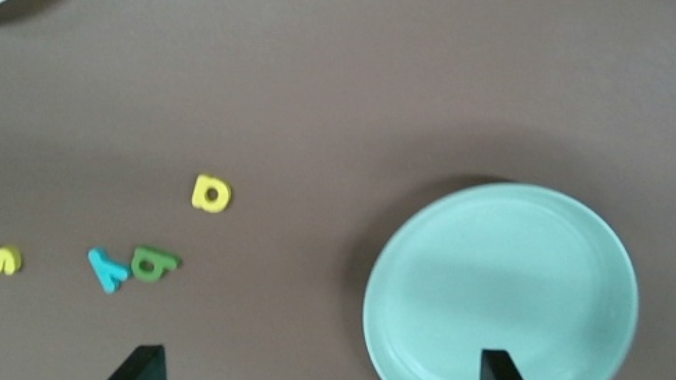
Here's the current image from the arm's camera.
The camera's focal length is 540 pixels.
- Along the gripper's pointing direction, would the blue plate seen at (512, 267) lie beyond a 10 cm advance?
- Yes.
- What is the lateral distance, with direction, from the gripper tips to the blue plate in centimetres?
- Right: 12.4 cm.
